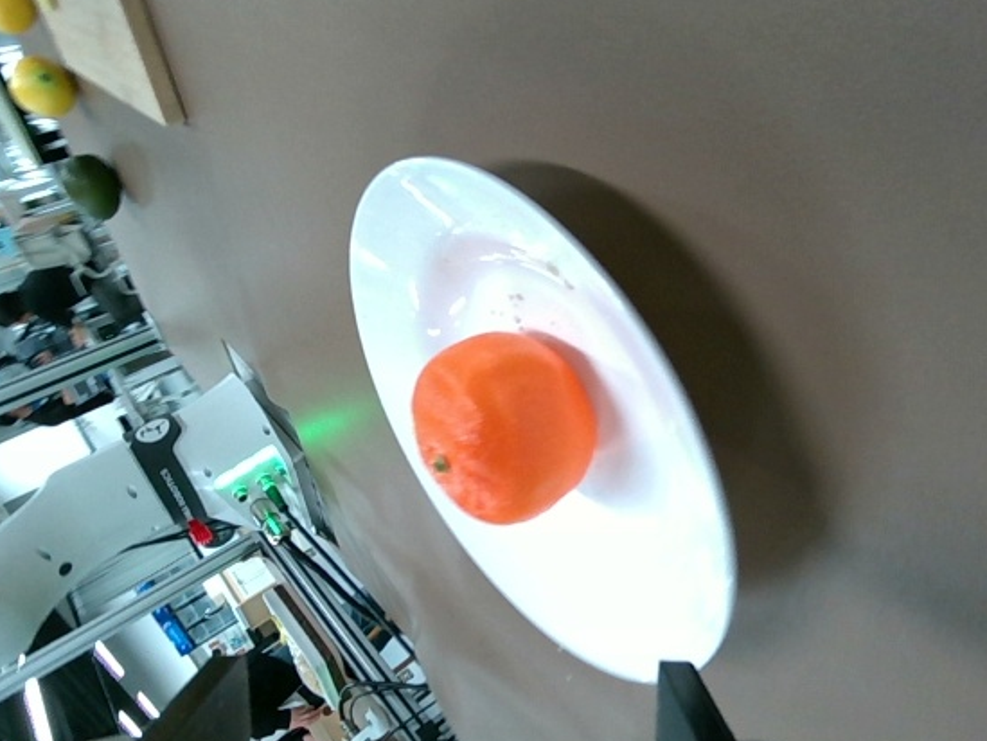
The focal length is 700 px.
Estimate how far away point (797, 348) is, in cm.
18.3
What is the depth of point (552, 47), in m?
0.203
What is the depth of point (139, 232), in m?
0.974
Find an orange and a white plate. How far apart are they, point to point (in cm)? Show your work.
Orange: pixel (504, 428), depth ≈ 23.8 cm
White plate: pixel (644, 581), depth ≈ 25.8 cm
Offset in the image plane ≈ 7.7 cm
Depth offset = 25.8 − 23.8 = 2.0 cm
Total distance = √(offset in the image plane² + depth offset²) = √(7.7² + 2.0²) = 8.0 cm
